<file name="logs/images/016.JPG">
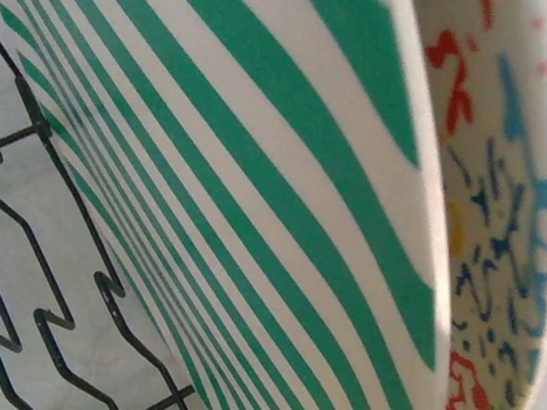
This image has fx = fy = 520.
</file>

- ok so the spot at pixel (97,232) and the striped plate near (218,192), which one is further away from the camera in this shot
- the spot at pixel (97,232)
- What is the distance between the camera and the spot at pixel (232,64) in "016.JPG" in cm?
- around 7.5 cm
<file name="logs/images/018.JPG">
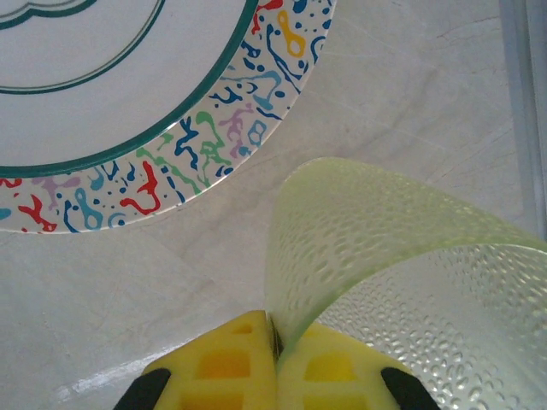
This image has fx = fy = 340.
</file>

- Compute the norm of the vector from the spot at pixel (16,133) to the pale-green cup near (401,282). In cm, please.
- around 17.2 cm
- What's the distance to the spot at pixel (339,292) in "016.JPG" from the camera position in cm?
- around 7.1 cm
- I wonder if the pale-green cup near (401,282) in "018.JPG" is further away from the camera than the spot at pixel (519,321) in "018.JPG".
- yep
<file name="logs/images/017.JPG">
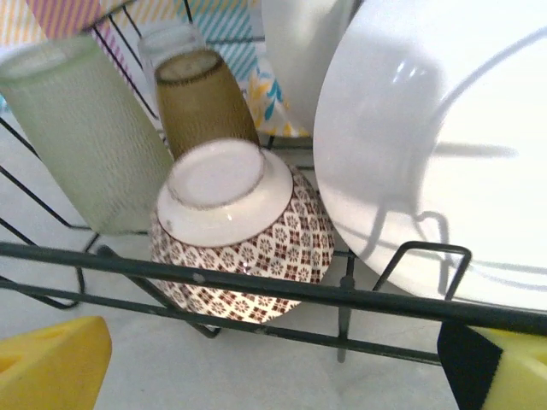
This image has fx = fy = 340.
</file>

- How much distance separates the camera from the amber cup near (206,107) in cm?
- around 22.8 cm
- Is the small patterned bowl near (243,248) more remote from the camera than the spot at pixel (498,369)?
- yep
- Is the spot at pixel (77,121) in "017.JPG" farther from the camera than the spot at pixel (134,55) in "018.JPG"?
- yep
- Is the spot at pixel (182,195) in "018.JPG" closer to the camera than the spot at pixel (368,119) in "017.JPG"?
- nope
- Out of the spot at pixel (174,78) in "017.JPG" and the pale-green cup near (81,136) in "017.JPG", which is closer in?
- the pale-green cup near (81,136) in "017.JPG"
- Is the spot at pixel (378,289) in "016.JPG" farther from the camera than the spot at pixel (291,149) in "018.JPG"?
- nope
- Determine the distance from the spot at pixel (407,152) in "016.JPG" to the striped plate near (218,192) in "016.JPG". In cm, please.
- around 5.8 cm
